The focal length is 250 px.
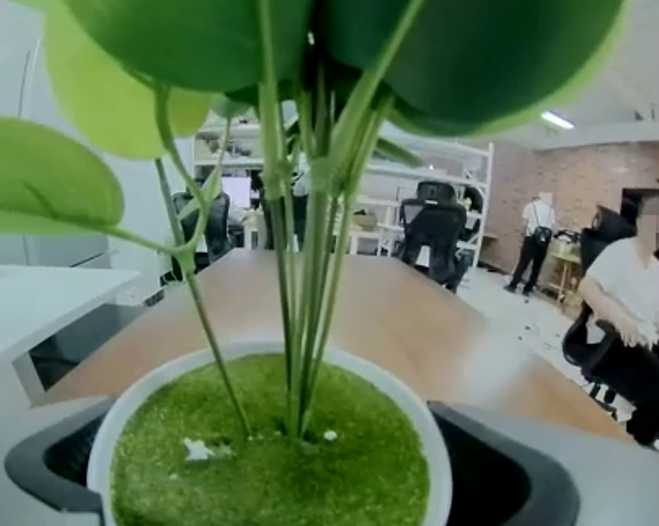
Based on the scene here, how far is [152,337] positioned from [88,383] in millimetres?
100

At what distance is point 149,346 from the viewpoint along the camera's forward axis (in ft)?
0.75

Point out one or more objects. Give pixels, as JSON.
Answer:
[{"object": "white-rimmed brown pot", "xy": [265, 474]}, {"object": "seated person", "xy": [630, 313]}]

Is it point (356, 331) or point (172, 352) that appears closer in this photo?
point (172, 352)

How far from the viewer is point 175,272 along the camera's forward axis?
2422mm

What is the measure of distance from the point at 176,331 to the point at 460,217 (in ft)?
6.76

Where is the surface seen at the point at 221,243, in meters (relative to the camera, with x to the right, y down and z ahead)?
(-0.951, -0.185, 2.040)

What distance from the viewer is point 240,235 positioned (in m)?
2.28

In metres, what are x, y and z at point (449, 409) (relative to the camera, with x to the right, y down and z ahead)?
(0.047, 0.053, 0.083)

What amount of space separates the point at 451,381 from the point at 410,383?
4.8 cm

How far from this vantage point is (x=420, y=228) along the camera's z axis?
196.2 cm

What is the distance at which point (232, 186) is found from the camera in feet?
8.09

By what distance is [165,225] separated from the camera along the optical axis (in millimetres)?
2114

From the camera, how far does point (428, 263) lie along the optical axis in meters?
2.03

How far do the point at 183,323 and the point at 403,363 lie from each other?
0.949ft

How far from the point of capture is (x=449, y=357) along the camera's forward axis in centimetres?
28.8
